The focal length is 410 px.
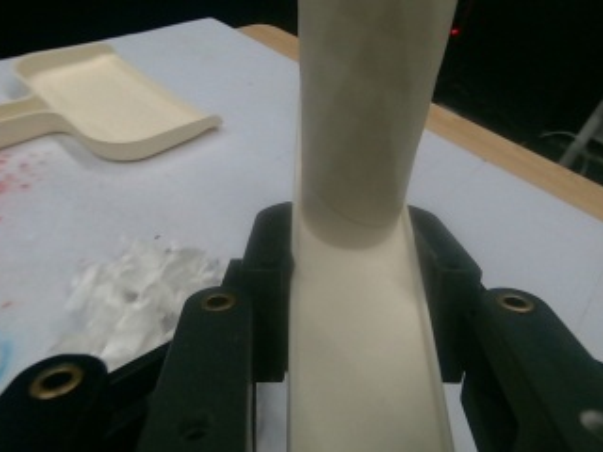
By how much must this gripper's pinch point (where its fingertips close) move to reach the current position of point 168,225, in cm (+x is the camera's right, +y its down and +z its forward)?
(-9.8, -0.7, 15.7)

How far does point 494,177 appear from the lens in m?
0.359

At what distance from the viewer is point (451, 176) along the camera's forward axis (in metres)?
0.352

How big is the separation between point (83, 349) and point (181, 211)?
0.107 meters

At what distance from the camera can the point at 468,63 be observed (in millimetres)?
1781

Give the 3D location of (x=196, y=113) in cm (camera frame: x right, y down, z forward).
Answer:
(-9.2, -9.9, 36.2)

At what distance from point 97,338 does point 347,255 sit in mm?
171

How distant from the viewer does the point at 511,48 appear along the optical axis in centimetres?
159.3

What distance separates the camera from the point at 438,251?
86 mm

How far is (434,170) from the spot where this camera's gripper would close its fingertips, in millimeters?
270

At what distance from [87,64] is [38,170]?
6.49 inches

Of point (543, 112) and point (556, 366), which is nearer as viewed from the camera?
point (556, 366)

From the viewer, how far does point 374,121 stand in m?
0.074

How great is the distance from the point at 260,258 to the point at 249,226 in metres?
0.197

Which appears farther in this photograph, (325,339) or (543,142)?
(543,142)

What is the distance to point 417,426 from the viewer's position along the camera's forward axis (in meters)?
0.067

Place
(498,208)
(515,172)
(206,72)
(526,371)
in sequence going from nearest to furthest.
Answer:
(526,371) < (498,208) < (515,172) < (206,72)

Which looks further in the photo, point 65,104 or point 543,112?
point 543,112

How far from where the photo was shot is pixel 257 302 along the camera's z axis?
7.9 cm

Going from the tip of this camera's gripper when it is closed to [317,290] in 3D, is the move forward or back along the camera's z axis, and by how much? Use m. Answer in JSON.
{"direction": "back", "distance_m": 0.027}

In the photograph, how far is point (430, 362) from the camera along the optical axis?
0.074 meters

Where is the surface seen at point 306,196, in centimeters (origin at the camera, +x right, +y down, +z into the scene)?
(0.1, -0.7, 9.5)

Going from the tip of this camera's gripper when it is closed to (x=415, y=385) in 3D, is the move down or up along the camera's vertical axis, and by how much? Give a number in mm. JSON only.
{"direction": "down", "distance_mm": 22}

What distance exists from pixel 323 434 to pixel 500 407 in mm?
29

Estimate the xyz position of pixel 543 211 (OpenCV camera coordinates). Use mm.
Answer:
(200, -12, 332)

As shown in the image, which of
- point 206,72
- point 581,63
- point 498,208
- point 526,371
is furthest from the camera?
point 581,63

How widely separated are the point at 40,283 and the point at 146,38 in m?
0.348
